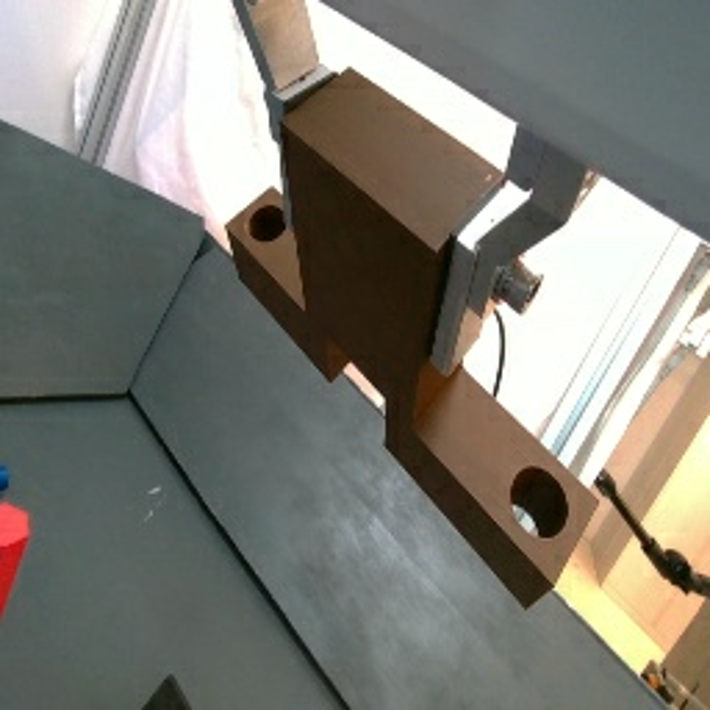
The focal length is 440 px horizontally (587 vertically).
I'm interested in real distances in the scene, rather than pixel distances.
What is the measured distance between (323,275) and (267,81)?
60mm

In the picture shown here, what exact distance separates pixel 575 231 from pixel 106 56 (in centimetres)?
87.0

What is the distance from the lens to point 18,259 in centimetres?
42.2

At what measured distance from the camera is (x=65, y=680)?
27.7 cm

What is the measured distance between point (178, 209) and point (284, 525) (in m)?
0.373

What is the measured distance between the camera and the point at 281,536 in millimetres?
452

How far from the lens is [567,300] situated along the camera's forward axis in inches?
20.61

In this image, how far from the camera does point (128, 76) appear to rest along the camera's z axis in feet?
2.771

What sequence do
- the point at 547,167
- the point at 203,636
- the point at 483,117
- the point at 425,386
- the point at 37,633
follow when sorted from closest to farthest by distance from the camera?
the point at 547,167 → the point at 425,386 → the point at 37,633 → the point at 203,636 → the point at 483,117

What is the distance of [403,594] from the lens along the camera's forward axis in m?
0.430

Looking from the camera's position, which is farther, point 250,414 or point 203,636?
point 250,414

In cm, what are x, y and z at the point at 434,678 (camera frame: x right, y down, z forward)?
(8.1, 22.1, 39.7)

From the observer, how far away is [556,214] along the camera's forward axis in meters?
0.109

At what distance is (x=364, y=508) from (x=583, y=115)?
1.388 ft

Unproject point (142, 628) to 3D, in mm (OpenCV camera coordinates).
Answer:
(-158, 157, 333)

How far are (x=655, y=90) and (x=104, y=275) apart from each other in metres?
0.548

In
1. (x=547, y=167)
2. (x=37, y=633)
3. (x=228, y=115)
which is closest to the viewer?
(x=547, y=167)

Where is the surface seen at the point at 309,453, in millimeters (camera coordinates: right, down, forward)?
(-43, 82, 498)

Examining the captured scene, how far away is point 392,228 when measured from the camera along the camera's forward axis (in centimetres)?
13.6

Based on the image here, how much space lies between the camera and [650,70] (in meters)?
0.067

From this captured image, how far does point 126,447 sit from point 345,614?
0.873 ft

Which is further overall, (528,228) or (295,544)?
(295,544)

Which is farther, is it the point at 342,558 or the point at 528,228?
the point at 342,558
